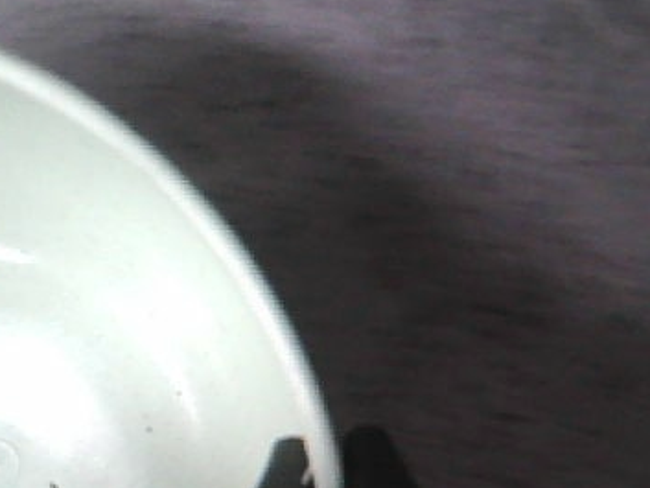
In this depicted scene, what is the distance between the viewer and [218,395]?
0.458ft

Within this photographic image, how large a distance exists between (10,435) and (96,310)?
0.089 ft

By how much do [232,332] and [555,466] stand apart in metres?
0.078

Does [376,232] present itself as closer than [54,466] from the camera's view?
No

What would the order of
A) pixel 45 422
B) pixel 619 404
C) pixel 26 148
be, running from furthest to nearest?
pixel 619 404 > pixel 45 422 > pixel 26 148

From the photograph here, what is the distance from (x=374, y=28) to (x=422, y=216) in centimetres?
3.9

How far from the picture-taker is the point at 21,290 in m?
0.147

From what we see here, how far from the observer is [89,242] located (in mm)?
140

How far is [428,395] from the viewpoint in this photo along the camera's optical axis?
178 mm

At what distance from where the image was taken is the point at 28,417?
152mm

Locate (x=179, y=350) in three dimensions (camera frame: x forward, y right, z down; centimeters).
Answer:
(14.2, -2.3, 1.7)

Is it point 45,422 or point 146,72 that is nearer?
point 45,422

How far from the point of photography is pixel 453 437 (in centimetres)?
17.8

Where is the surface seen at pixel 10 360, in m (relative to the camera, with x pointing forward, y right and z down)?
(0.151, -0.052, 0.019)

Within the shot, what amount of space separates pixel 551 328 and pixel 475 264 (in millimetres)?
19

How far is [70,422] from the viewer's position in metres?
0.151

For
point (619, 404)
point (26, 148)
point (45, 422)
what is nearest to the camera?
point (26, 148)

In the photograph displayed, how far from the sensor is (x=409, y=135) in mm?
180

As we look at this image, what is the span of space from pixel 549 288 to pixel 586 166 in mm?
25

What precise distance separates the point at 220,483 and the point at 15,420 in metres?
0.038

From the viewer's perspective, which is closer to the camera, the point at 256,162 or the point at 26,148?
the point at 26,148

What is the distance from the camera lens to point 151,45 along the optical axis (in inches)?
7.36

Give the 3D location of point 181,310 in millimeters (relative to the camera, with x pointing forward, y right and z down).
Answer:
(139, -22, 10)
